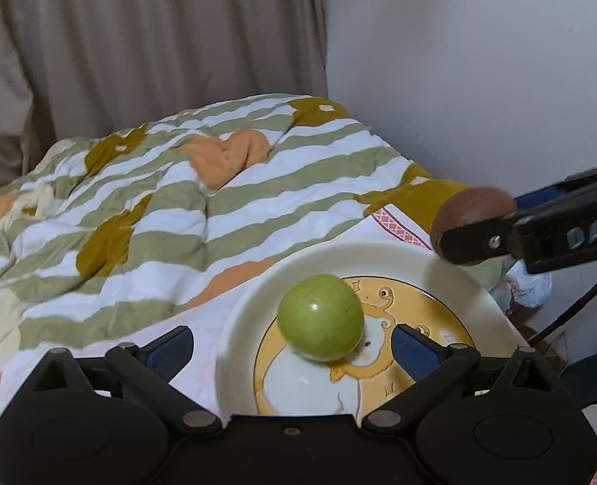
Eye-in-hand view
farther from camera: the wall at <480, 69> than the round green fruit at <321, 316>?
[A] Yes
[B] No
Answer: A
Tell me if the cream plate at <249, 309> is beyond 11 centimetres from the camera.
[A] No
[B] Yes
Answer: B
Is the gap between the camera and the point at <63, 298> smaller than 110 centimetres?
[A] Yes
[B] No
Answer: A
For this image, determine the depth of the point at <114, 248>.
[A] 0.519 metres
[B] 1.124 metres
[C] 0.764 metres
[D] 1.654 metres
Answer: A
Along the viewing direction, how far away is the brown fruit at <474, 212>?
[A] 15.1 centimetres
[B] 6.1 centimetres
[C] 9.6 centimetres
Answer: A
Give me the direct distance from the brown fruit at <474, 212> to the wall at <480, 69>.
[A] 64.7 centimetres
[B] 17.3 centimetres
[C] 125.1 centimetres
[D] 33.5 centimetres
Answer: A
